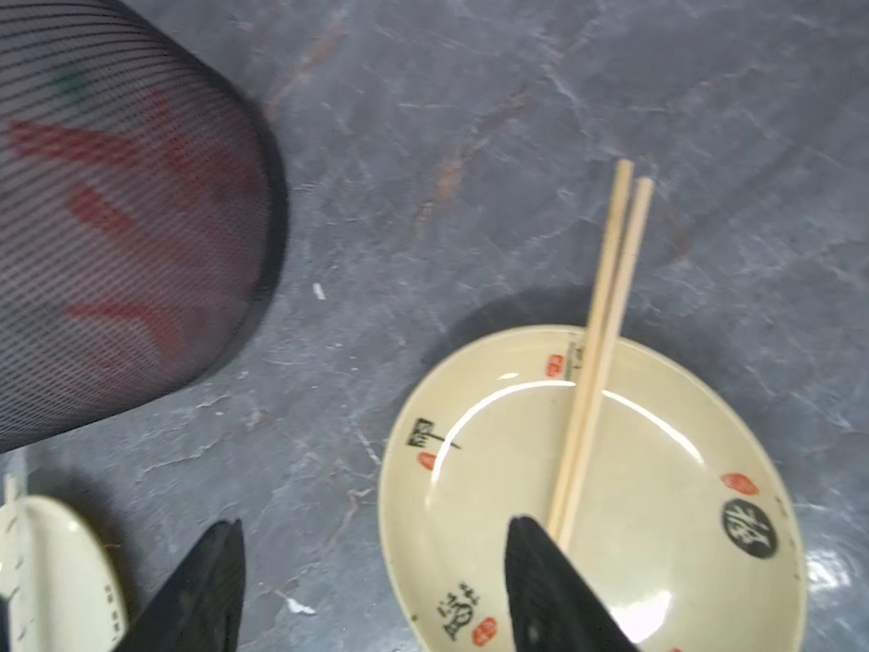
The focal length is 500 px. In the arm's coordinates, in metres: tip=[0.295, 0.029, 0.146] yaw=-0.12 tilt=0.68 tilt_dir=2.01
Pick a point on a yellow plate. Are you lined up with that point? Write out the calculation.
Yellow plate: at (688, 556)
Where the gripper would land, going straight down: (495, 416)
Offset right in the picture ~ 0.071 m
Offset up in the picture ~ -0.043 m
Picture right, in the arm's axes = (cos(yaw), sin(yaw)) = (cos(-0.12), sin(-0.12)) = (0.993, -0.120)
Picture up, in the arm's axes = (-sin(yaw), cos(yaw)) = (0.120, 0.993)
Move = offset right * picture right + offset up * picture up = 0.071 * (0.993, -0.120) + (-0.043) * (0.120, 0.993) = (0.065, -0.051) m
New position = tip + move = (0.295, 0.029) + (0.065, -0.051) = (0.360, -0.022) m
Length of the move = sqrt(0.065**2 + (-0.051)**2) = 0.083 m
Lined up (within 0.02 m)? 0.083 >= 0.02, so no
